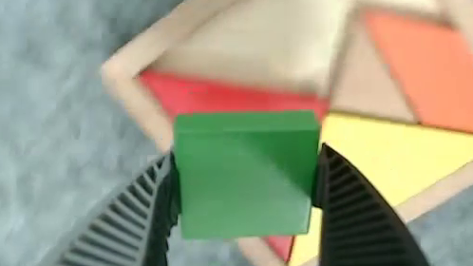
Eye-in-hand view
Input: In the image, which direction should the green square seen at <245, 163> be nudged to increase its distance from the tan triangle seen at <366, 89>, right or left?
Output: Left.
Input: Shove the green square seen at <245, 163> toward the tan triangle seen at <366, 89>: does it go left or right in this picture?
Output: Right.
